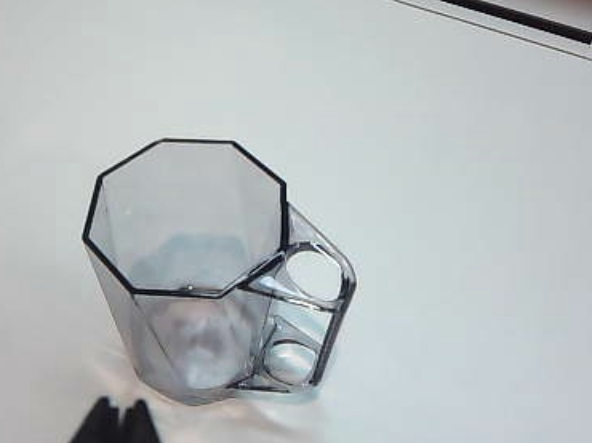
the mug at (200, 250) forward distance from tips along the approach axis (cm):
20.6
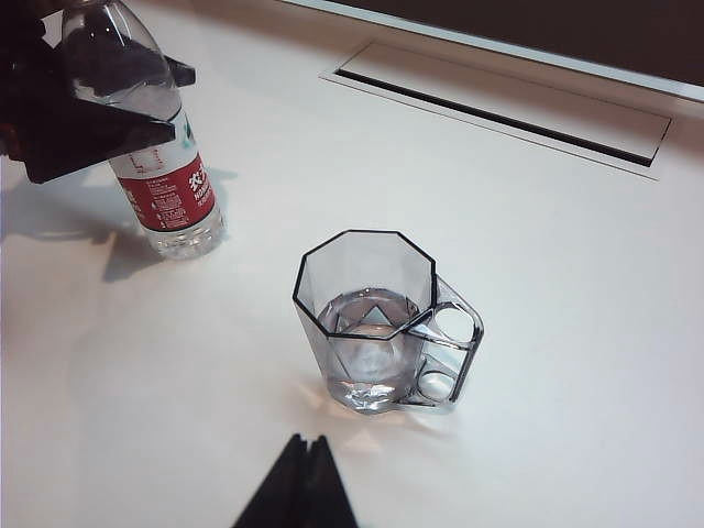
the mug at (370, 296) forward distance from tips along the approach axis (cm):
20.8
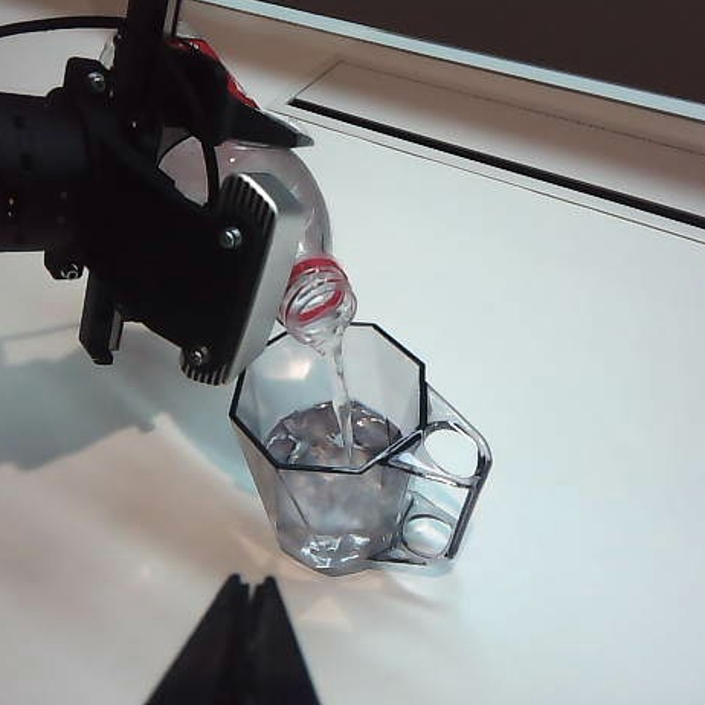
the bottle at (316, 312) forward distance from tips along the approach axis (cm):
16.0
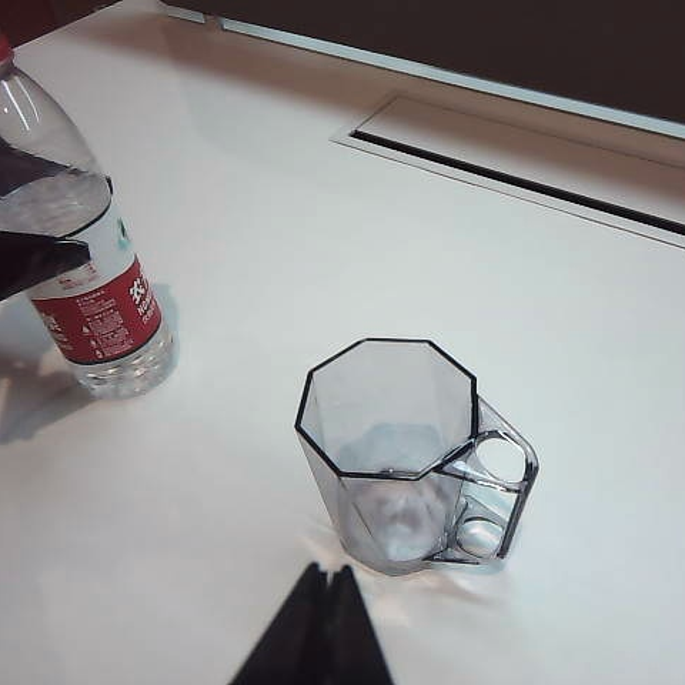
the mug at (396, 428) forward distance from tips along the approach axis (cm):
20.3
